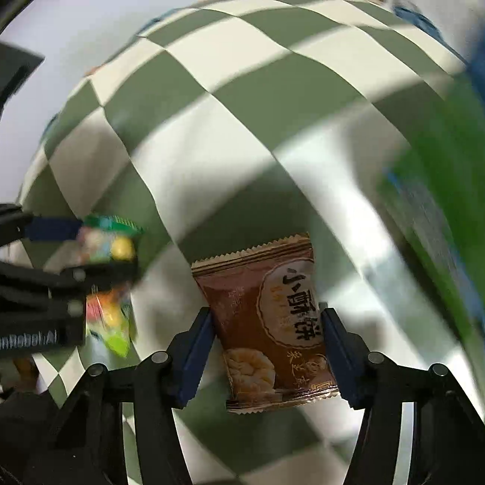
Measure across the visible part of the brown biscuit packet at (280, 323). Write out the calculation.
True size ≈ 5.4 cm
Opposite edges: (219, 339), (320, 313)
Size in pixels = √((320 - 219)² + (339 - 313)²) = 104 px
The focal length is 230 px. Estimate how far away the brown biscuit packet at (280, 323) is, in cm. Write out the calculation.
Distance from the camera = focal length · true size / size in pixels = 230 · 5.4 / 104 = 11.9 cm
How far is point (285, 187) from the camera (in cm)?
12.9
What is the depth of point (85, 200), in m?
0.144
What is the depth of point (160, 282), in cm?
13.5
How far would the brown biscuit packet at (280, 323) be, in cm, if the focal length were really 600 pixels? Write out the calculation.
Distance from the camera = focal length · true size / size in pixels = 600 · 5.4 / 104 = 31.2 cm
